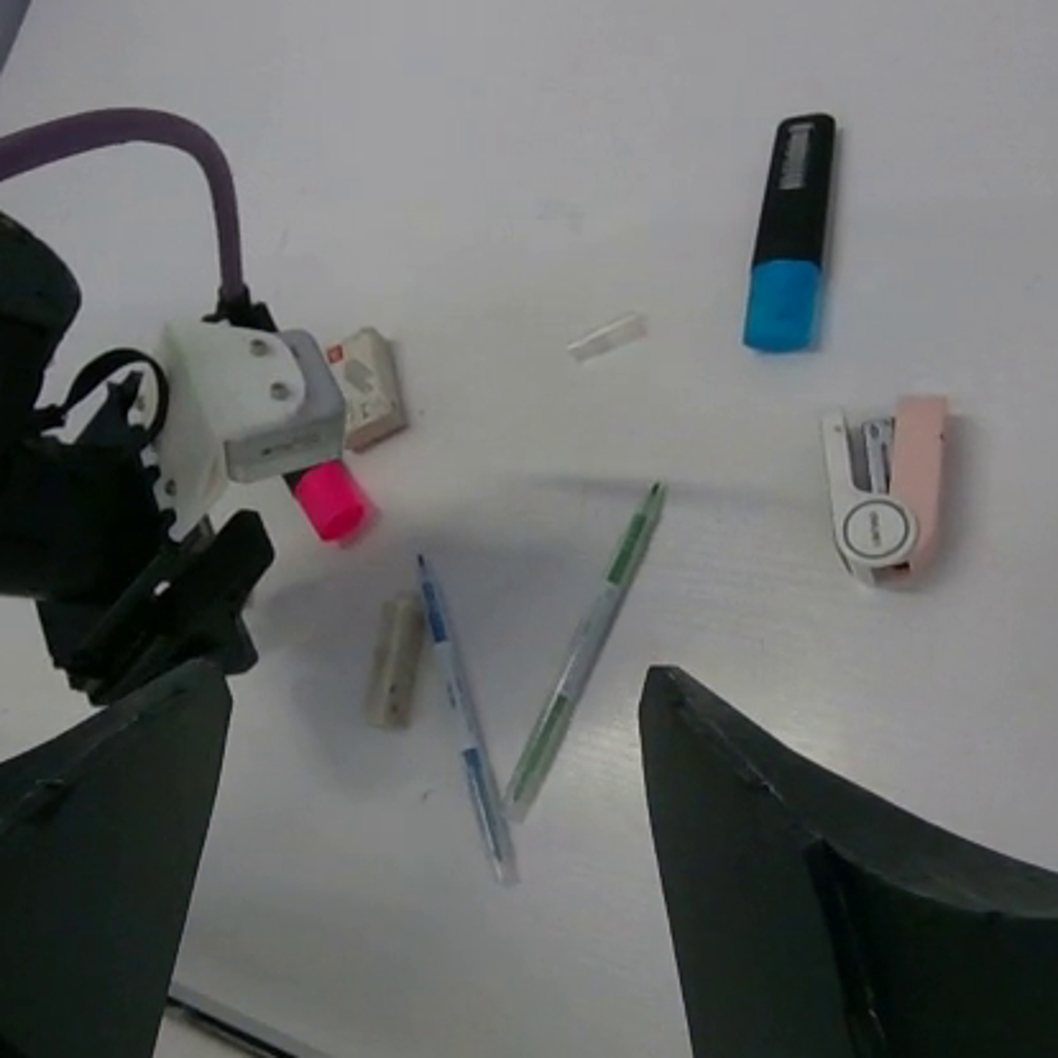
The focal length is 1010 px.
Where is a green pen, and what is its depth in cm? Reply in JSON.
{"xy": [543, 744], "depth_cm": 39.4}
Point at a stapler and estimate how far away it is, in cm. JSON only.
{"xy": [885, 463], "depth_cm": 34.5}
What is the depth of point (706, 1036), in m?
0.109
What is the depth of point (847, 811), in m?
0.090
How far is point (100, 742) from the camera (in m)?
0.108
